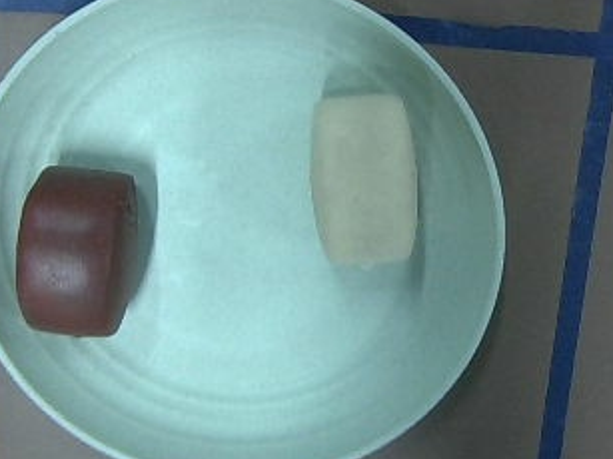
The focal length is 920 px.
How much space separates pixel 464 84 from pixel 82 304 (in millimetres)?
162

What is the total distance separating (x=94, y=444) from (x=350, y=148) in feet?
0.504

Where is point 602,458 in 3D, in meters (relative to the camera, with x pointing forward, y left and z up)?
(0.401, -0.129, -0.100)

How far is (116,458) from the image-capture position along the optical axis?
0.408 m

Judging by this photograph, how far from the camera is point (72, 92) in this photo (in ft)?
1.143

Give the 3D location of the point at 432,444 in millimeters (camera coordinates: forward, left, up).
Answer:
(402, -54, -92)

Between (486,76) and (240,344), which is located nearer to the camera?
(486,76)

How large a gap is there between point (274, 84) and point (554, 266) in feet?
0.444

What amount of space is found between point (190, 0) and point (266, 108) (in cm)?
5.0

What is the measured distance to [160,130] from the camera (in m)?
0.357

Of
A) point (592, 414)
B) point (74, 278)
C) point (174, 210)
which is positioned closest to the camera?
point (74, 278)

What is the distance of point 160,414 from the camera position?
0.387 meters

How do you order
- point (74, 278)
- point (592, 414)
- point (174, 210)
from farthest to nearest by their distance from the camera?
point (592, 414), point (174, 210), point (74, 278)

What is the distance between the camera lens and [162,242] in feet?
1.218

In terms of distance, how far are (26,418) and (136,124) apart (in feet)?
0.447

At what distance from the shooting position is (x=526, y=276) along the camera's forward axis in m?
0.375

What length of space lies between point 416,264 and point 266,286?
0.061 metres

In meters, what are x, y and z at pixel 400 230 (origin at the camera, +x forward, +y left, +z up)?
(0.333, -0.034, 0.000)

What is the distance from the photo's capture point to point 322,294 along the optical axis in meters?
0.376

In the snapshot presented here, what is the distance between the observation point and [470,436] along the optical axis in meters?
0.400

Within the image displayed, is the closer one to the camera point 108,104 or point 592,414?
point 108,104

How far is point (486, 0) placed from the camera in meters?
0.338

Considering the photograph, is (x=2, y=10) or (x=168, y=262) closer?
(x=2, y=10)
